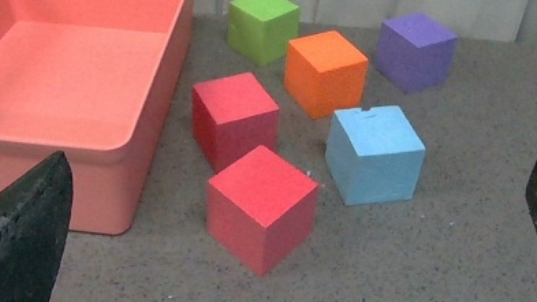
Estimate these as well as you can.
Input: gripper pushed 100 mm where it points... still short of the block at pixel [263, 198]?
Output: yep
